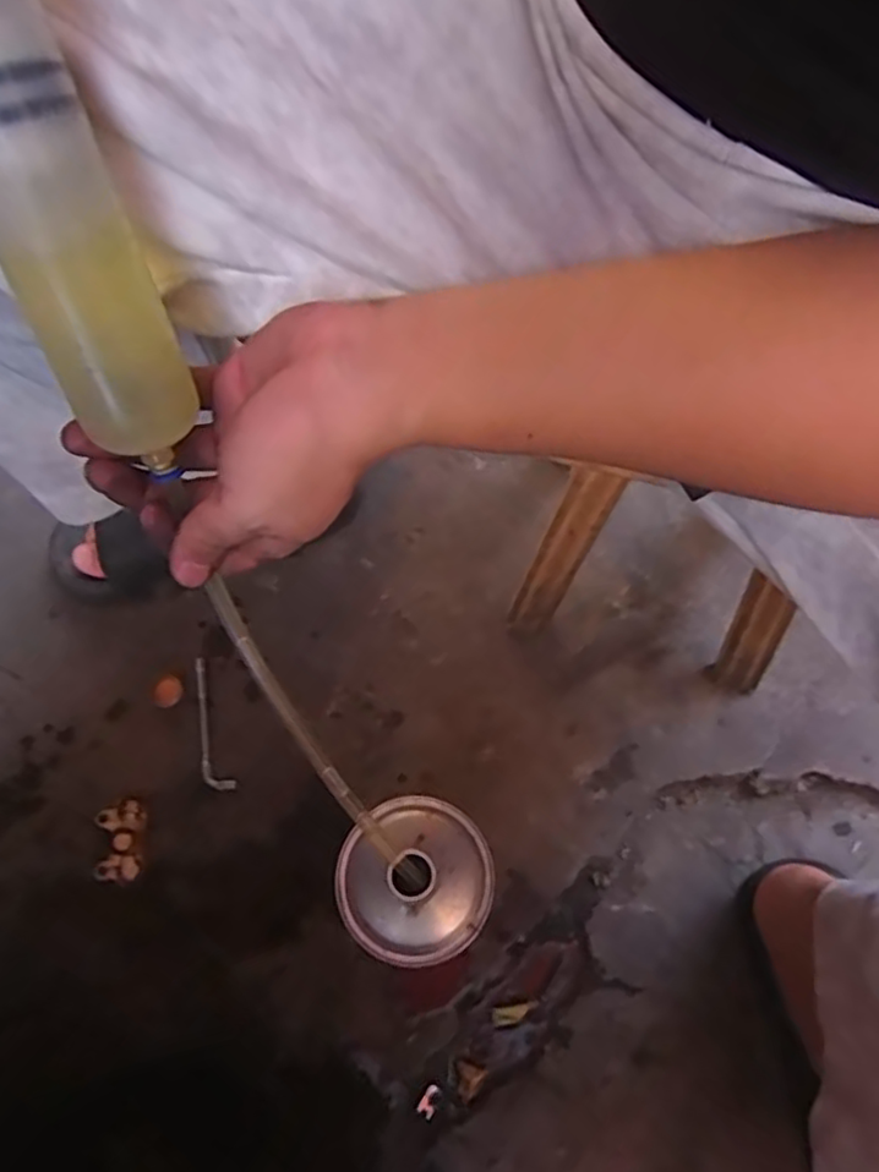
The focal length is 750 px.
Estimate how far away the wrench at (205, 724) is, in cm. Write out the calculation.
Edges: (195, 659), (229, 792)
Actual span across the line of sight ≈ 11.5 cm
Apparent span = √((229 − 195)² + (792 − 659)²) = 137 px
Depth = focal length × actual span ÷ apparent span = 750 × 11.5 ÷ 137 = 63.0 cm
